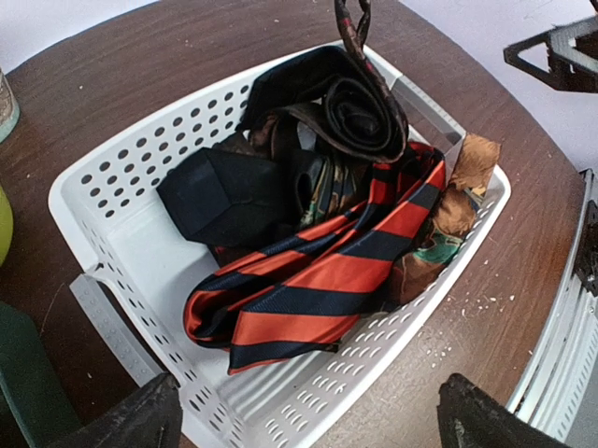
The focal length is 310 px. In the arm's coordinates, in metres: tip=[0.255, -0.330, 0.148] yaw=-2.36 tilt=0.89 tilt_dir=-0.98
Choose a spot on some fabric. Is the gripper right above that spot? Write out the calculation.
Fabric: pixel (287, 301)
Going straight down, the gripper lands at: (268, 381)
Offset right in the image ≈ 0.003 m
Offset up in the image ≈ 0.048 m
Image right, in the arm's axes = (cos(yaw), sin(yaw)) = (cos(-2.36), sin(-2.36)) = (-0.710, -0.704)
Image up, in the arm's axes = (-sin(yaw), cos(yaw)) = (0.704, -0.710)
Move = offset right × image right + offset up × image up = 0.003 × (-0.710, -0.704) + 0.048 × (0.704, -0.710) = (0.032, -0.036) m
New position = tip + move = (0.255, -0.330) + (0.032, -0.036) = (0.287, -0.366) m
Length of the move = √(0.032² + (-0.036)²) = 0.048 m
Lined up (within 0.02 m)? 0.048 ≥ 0.02, so no
